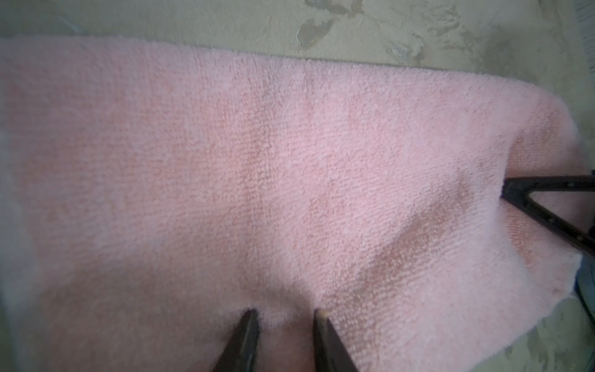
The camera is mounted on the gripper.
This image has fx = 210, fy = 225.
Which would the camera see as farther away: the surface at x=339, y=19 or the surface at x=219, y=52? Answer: The surface at x=339, y=19.
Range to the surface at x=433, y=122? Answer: ~0.131 metres.
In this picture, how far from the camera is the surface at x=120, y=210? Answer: ~0.082 metres.
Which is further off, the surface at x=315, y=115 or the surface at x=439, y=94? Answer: The surface at x=439, y=94.
